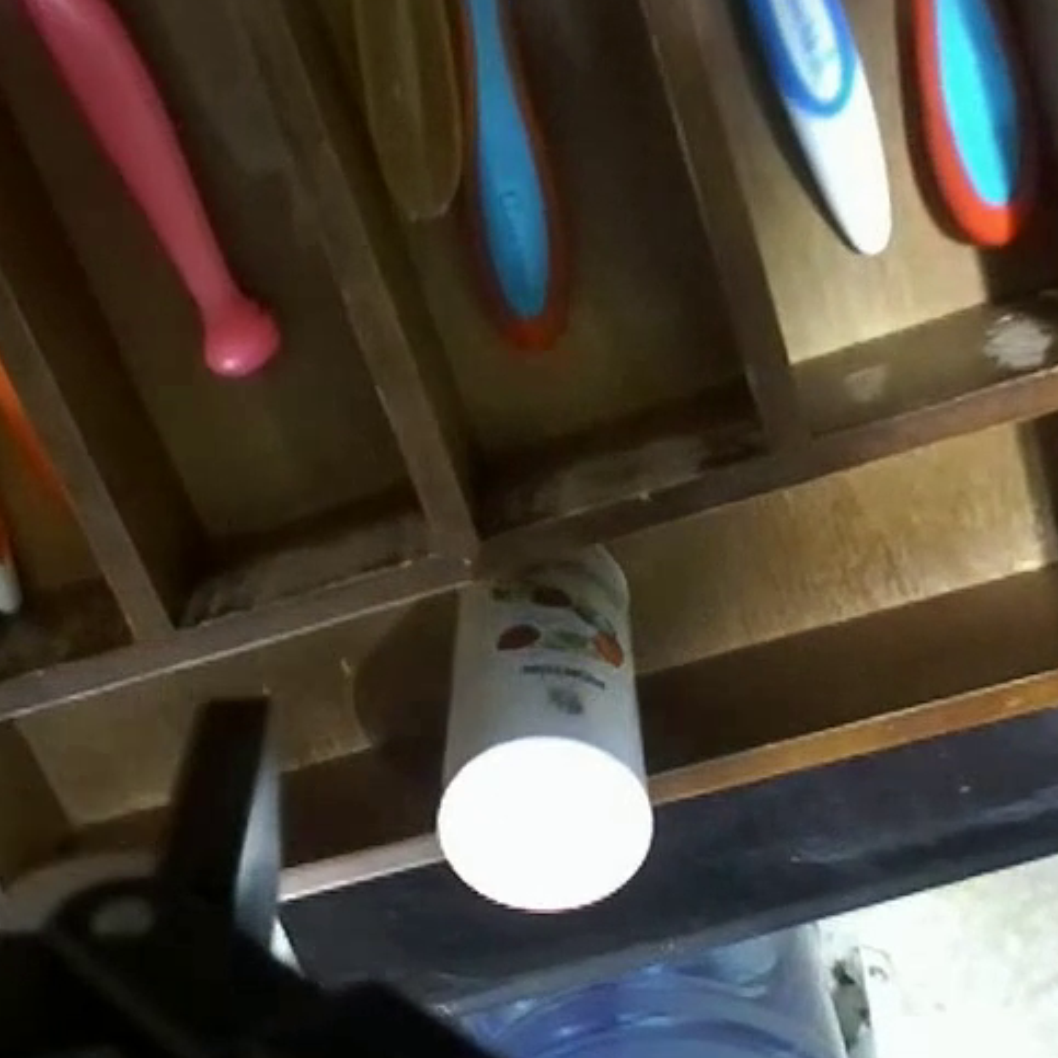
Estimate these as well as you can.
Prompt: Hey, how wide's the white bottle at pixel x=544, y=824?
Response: It measures about 3.7 cm.

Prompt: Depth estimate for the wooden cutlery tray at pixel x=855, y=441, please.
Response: 31.7 cm from the camera.

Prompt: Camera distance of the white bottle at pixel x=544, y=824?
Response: About 30.5 cm from the camera.

